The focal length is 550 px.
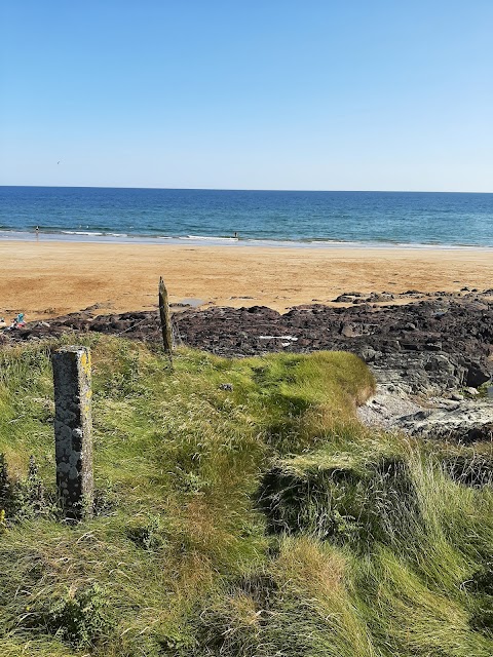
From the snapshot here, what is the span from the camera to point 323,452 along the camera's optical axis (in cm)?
677

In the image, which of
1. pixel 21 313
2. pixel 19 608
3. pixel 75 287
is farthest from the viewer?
pixel 75 287

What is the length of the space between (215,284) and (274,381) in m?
17.3

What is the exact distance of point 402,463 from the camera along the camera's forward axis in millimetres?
6102

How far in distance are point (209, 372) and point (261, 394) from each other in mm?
1081

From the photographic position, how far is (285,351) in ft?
46.7

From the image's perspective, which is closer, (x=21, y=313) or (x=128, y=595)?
(x=128, y=595)

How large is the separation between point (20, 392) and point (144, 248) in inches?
1383

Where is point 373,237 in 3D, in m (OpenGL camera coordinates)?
(13.71, 9.83, -59.69)

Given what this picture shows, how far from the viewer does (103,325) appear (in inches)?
689

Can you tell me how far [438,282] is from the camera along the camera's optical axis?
28.4m

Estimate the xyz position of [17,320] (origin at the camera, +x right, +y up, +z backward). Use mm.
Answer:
(-7592, 256, -18344)

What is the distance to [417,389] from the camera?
12.1 meters

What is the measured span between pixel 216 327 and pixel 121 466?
37.4ft

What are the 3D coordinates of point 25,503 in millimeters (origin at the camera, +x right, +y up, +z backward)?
(-2087, -1651, -5207)

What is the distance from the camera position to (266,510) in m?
5.86

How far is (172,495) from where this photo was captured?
5.80 m

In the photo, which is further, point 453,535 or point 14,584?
point 453,535

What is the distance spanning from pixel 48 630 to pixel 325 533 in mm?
2488

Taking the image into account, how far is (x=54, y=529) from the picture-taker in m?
4.91

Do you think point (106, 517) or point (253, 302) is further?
point (253, 302)

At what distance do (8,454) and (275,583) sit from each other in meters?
3.46

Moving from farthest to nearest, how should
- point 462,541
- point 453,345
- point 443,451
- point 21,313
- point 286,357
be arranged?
point 21,313 > point 453,345 > point 286,357 > point 443,451 > point 462,541
